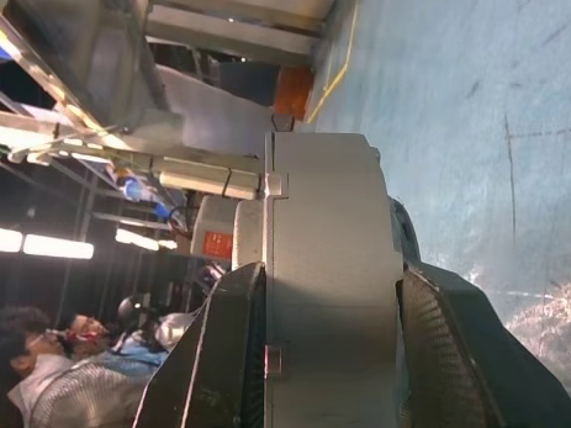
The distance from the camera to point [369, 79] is 52.1 cm.
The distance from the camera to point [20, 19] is 56.8 cm.
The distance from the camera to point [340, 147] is 11.8 cm.
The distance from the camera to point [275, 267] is 9.6 cm.
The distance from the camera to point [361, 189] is 10.6 cm.
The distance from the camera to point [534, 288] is 18.1 cm.
